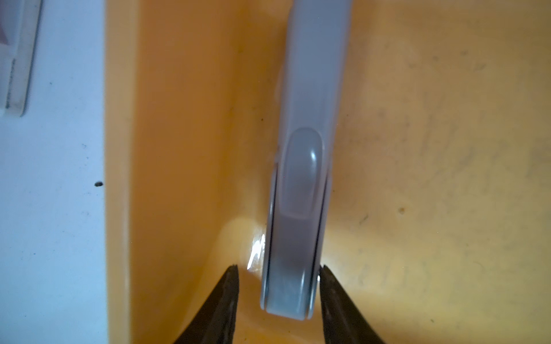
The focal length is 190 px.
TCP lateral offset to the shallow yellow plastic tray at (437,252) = right by 9.8 centimeters
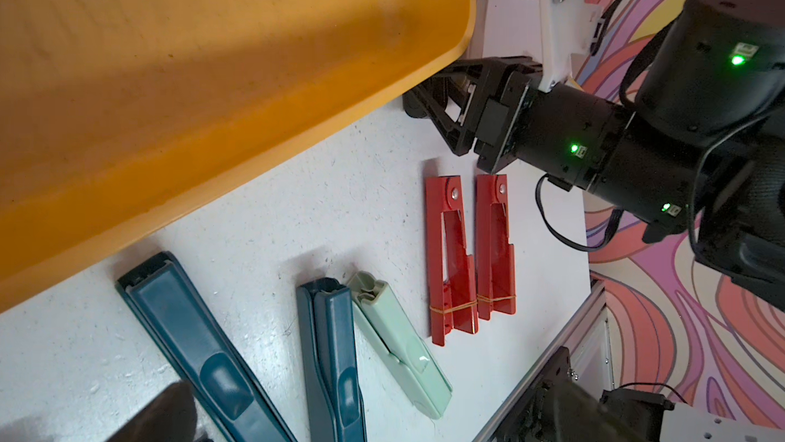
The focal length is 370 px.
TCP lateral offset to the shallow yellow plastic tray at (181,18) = left by 10.0 centimeters
